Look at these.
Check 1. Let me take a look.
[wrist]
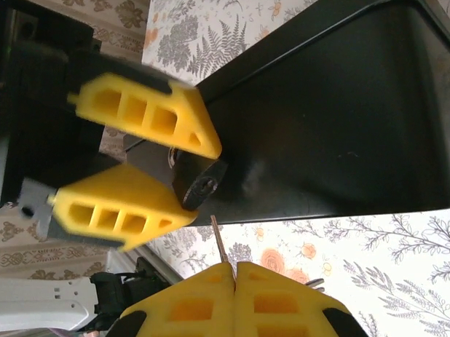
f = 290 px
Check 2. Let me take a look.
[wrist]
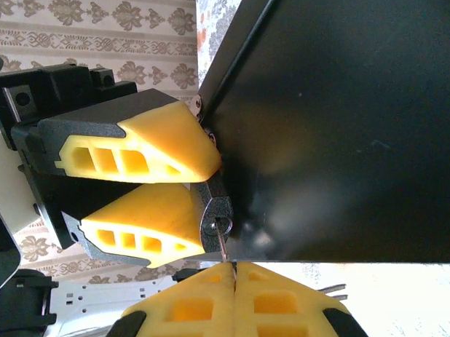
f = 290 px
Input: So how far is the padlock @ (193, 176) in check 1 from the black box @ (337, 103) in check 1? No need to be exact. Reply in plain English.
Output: Straight-line distance, the padlock @ (193, 176) in check 1 to the black box @ (337, 103) in check 1: 3in.
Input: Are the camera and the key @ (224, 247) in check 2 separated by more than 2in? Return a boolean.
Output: True
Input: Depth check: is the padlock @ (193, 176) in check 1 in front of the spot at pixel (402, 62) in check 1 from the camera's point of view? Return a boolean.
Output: False
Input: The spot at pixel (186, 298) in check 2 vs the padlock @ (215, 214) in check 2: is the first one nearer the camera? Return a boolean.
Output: True
